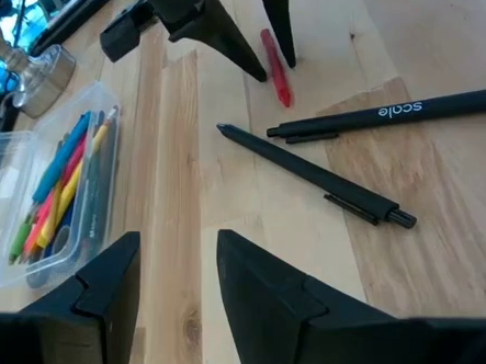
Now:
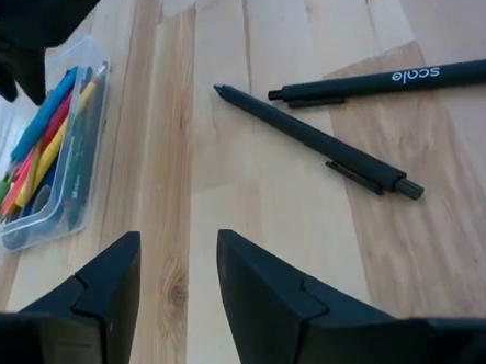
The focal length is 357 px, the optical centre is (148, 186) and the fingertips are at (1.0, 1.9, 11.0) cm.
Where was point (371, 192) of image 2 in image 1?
[368, 223]
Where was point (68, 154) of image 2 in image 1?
[84, 194]
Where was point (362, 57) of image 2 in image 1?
[351, 94]
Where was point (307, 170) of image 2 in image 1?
[307, 203]
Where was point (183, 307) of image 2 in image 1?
[198, 341]
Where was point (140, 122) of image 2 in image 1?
[151, 161]
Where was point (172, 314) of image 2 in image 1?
[188, 347]
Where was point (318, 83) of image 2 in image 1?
[312, 120]
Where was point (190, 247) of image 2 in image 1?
[201, 282]
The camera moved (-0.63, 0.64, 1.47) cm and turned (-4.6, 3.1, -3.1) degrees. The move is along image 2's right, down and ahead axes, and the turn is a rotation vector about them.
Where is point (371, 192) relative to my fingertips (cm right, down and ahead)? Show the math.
Same point in image 1: (368, 223)
Lens distortion: small
Without the rotation = (368, 223) rotated by (4.6, -3.1, 3.1) degrees = (339, 204)
Parallax in x = 339 − 371 = -32 px
Pixels from centre = 339 − 148 = 191 px
Depth = (focal length × move right − pixels from centre × move ahead) ÷ parallax = (357 × (-0.63) − 191 × 1.47) ÷ (-32) = (-224.91 − 280.77) ÷ (-32) = -505.68 ÷ (-32) = 15.8 cm
Right of the camera = (x − centre x) × depth ÷ focal length = (371 − 148) × 15.8 ÷ 357 = 9.9 cm
Down from the camera = (y − centre y) × depth ÷ focal length = (192 − 186) × 15.8 ÷ 357 = 0.3 cm
From the fingertips = (right, down, depth) − fingertips = (9.9, 0.3, 15.8) − (1.0, 1.9, 11.0) = (8.9, -1.6, 4.8) cm
Between the fingers? no
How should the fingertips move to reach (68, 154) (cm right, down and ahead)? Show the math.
Same point in image 1: (84, 194)
Lens distortion: small
Without the rotation = (84, 194) rotated by (4.6, -3.1, 3.1) degrees = (64, 161)
Parallax in y = 161 − 154 = 7 px, too small to triangulate
Estimated depth ≈ 27.5 cm
Right of the camera = (x − centre x) × depth ÷ focal length = (68 − 148) × 27.5 ÷ 357 = -6.2 cm
Down from the camera = (y − centre y) × depth ÷ focal length = (154 − 186) × 27.5 ÷ 357 = -2.5 cm
From the fingertips = (right, down, depth) − fingertips = (-6.2, -2.5, 27.5) − (1.0, 1.9, 11.0) = (-7.2, -4.4, 16.5) cm
Between the fingers? no
